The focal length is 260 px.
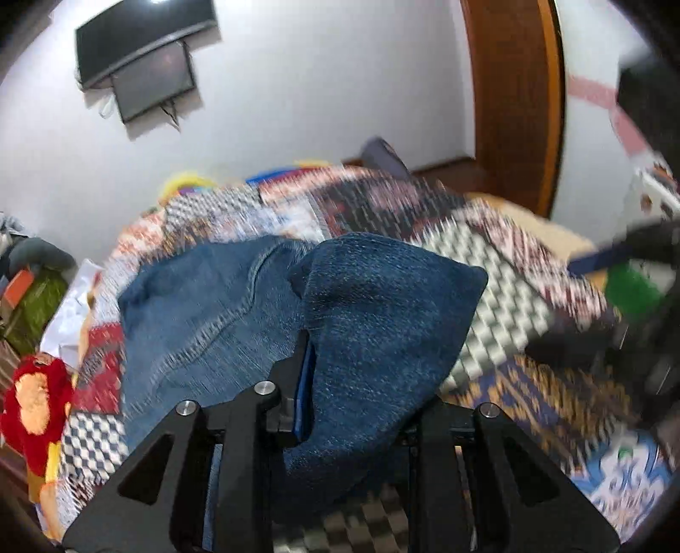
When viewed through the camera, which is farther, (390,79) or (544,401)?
(390,79)

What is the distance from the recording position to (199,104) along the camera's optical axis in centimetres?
95.2

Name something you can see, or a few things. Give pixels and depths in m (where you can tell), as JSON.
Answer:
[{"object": "wooden door", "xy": [514, 94], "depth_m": 1.165}, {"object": "blue denim garment", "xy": [374, 323]}]

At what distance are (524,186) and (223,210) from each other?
6.217ft

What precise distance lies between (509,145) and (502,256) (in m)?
1.798

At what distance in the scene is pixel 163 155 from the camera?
99.8cm

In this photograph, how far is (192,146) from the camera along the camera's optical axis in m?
1.057

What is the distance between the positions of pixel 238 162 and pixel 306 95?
0.523m

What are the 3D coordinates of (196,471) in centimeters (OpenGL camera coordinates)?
(-3.8, -5.1, -4.5)

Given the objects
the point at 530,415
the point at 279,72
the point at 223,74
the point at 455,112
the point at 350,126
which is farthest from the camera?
the point at 455,112

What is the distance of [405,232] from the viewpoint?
362 mm

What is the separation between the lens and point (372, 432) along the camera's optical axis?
0.065 metres

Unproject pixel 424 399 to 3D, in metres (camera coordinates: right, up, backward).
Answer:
(0.025, -0.038, -0.070)

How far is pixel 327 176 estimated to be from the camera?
0.565 meters

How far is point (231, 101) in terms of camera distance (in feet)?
3.356

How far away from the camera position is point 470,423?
6.3 cm

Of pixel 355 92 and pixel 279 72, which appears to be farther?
pixel 355 92

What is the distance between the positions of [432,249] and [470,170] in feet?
6.441
